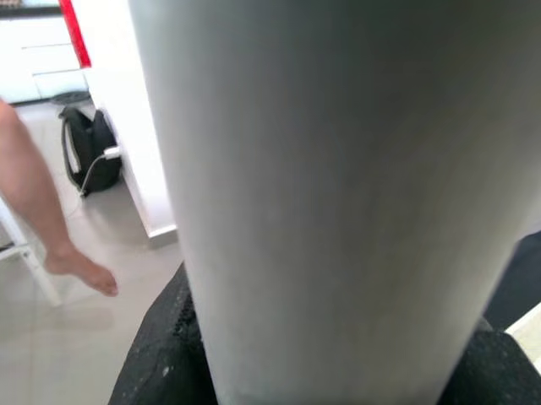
**How far are the spot at pixel (407, 199) and the spot at pixel (255, 157) from each other? In m, please. Roughly is fine. Answer in a sentence.**
My estimate is 0.02 metres.

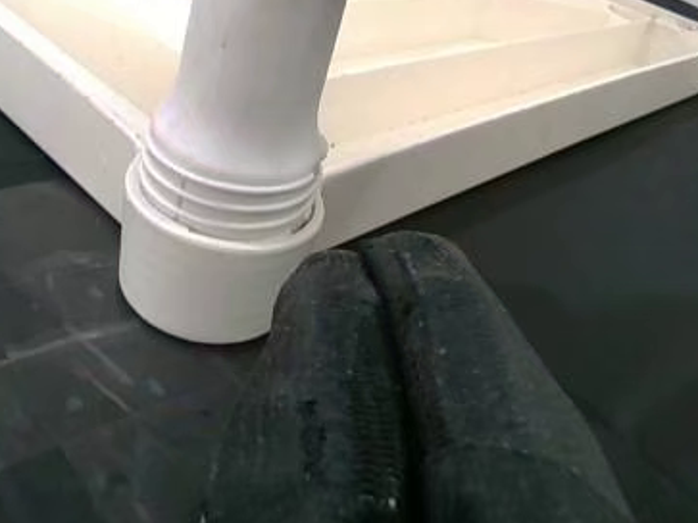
**How far are the spot at pixel (602, 208) and the socket at (216, 273) from each other? In m, please. Roughly is fine. Answer in a sentence.**
My estimate is 0.18 metres.

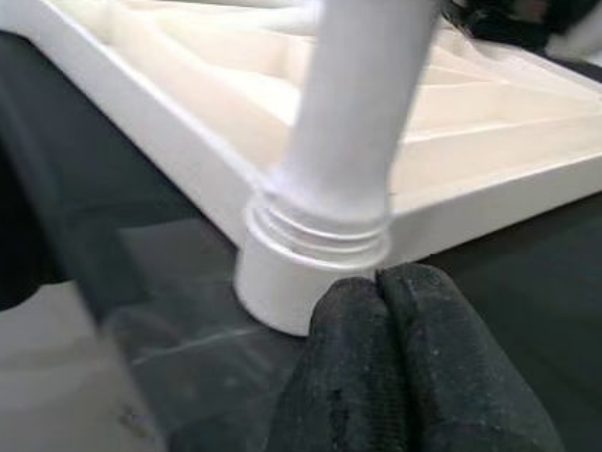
**How far are the socket collar at (297, 273) and the spot at pixel (224, 412) from each other? In m, please. Roughly is fine. Answer in a sentence.**
My estimate is 0.05 metres.

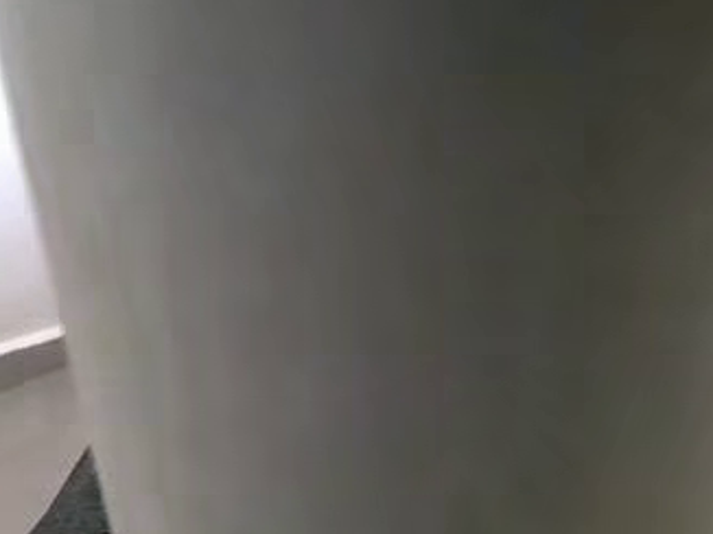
**How far are the spot at pixel (545, 445) and the spot at pixel (272, 160) from each other? In m, please. Roughly is fine. Answer in a sentence.**
My estimate is 0.02 metres.

